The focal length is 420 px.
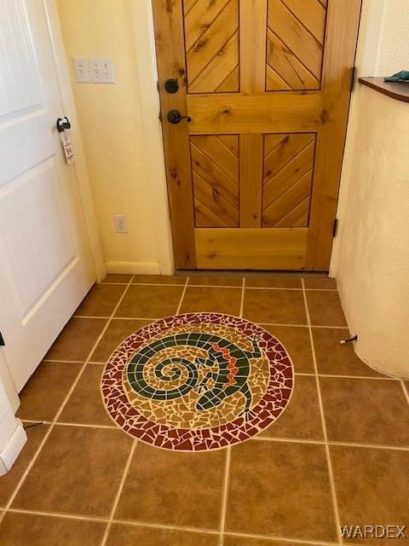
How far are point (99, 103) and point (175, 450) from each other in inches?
67.8

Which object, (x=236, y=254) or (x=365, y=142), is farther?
(x=236, y=254)

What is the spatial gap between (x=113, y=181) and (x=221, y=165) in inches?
24.5

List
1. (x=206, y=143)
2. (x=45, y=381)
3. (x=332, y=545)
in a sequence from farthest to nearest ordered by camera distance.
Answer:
(x=206, y=143) → (x=45, y=381) → (x=332, y=545)

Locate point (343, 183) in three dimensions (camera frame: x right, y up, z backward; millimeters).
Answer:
(735, 470, -2227)

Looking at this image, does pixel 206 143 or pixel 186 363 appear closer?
pixel 186 363

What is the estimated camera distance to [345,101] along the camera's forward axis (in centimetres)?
205

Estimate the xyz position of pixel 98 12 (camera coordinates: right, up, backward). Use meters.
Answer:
(-0.50, 1.23, -1.99)

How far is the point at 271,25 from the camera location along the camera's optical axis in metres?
1.93

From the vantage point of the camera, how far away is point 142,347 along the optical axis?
201cm

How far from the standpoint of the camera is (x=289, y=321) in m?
2.14

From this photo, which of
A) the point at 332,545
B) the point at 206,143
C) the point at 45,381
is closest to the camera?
the point at 332,545

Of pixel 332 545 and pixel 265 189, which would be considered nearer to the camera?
pixel 332 545

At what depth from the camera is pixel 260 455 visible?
1.47 metres

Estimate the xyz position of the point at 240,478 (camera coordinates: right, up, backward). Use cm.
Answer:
(12, -68, -140)

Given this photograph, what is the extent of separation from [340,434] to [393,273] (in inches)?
25.1

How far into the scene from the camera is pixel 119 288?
2.51 m

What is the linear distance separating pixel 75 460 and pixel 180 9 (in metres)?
1.96

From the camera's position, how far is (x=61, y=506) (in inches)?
53.0

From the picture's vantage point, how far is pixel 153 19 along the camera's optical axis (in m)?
1.98

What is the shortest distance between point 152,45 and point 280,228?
1.14 meters

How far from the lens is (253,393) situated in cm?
172

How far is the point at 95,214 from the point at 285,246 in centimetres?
113
